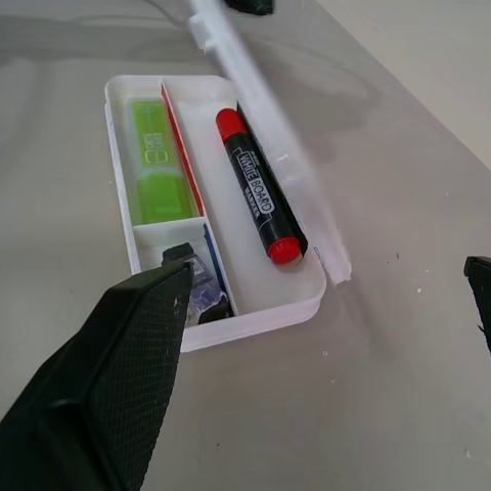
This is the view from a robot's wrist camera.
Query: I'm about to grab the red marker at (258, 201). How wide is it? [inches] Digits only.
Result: 0.8
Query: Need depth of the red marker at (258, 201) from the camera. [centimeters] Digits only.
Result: 22.7
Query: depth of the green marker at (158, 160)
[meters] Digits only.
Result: 0.236
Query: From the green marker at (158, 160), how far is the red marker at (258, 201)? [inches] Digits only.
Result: 2.6
